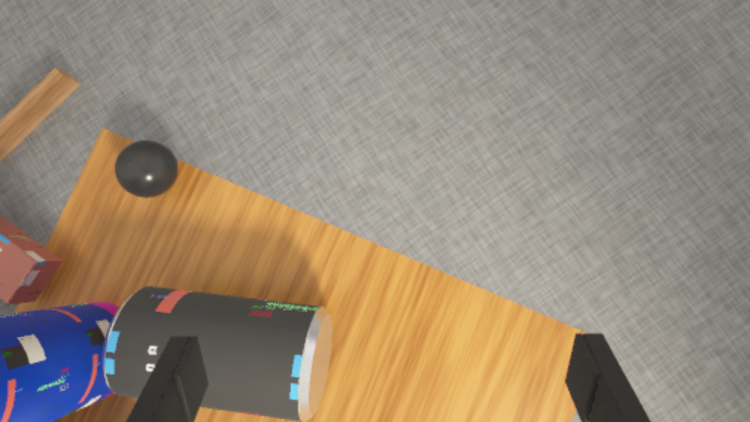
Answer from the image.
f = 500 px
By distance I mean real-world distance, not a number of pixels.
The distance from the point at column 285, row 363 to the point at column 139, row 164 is 161 mm.
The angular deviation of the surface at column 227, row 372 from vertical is 84 deg.
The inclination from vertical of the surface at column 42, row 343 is 0 deg.
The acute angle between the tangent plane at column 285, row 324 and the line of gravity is 43 deg.
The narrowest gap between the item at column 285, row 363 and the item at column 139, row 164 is 60 mm.
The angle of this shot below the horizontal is 82 deg.
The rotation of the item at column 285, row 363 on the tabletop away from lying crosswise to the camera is 6 deg.
